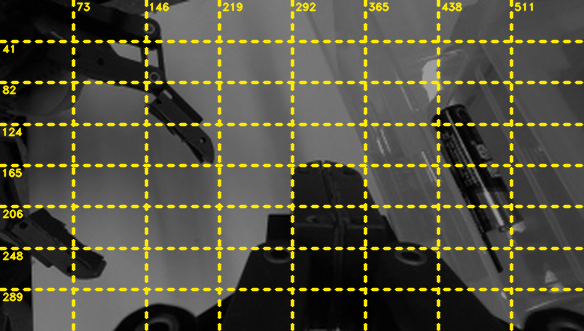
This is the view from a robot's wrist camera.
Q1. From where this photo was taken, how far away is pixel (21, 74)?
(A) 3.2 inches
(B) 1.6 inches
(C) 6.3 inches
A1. (C)

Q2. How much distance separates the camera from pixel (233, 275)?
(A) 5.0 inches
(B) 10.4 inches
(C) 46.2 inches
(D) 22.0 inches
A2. (B)

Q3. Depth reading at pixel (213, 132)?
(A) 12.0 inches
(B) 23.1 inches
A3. (A)

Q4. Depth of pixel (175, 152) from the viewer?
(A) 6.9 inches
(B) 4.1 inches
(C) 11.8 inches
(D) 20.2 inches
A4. (C)

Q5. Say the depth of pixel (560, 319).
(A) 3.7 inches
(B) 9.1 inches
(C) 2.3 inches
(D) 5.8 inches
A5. (C)

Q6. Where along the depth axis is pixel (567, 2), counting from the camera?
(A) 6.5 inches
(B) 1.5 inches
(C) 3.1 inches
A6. (A)

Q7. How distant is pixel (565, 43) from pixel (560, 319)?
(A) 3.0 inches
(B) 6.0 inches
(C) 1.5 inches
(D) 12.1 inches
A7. (B)

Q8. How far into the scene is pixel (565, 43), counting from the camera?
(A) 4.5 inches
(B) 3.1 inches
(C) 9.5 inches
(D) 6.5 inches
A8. (D)

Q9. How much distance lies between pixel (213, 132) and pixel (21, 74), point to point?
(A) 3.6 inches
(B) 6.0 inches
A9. (B)

